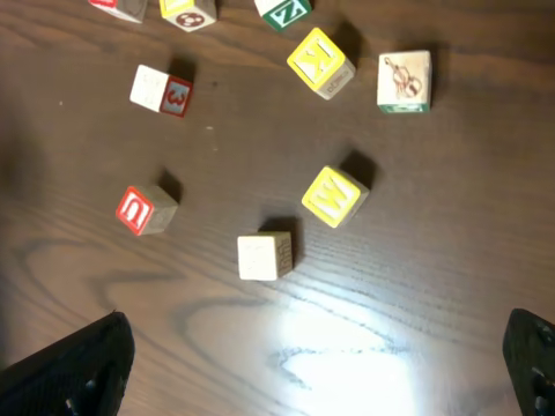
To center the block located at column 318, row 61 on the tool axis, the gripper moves 0.4 centimetres right and 5.6 centimetres up.
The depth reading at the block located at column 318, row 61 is 23.9 centimetres.
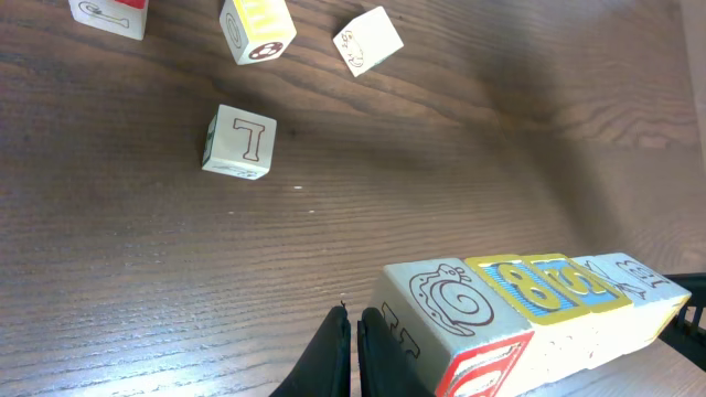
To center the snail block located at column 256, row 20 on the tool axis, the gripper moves 5.2 centimetres left and 7.4 centimetres up.
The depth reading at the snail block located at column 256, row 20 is 18.7 centimetres.
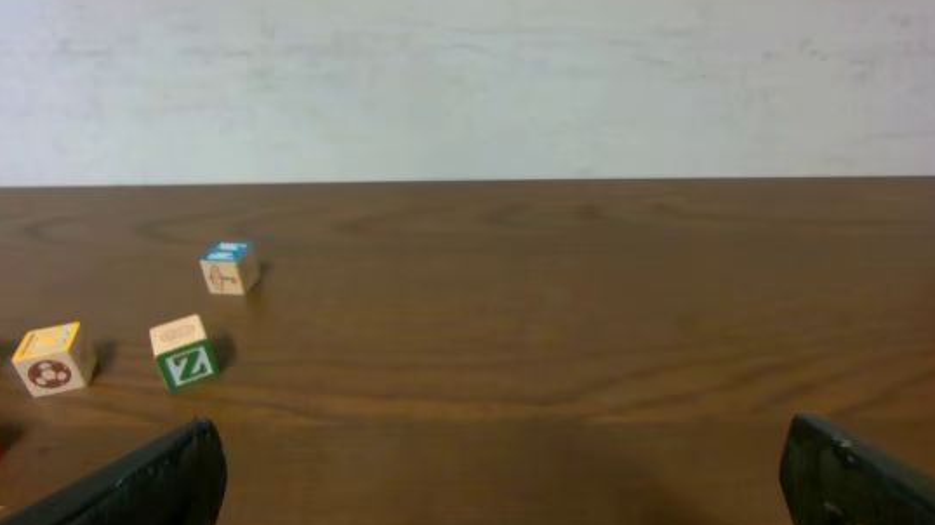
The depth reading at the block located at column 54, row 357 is 33.5 centimetres.
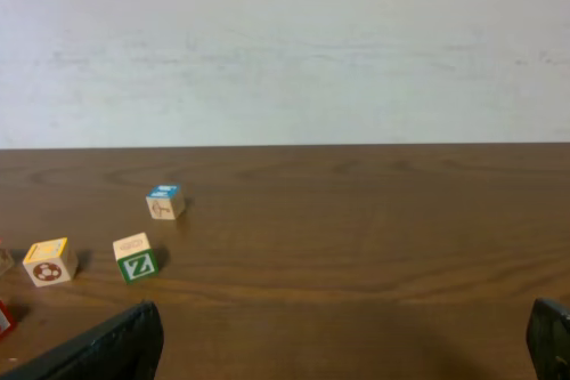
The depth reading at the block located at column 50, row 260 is 33.5 centimetres.
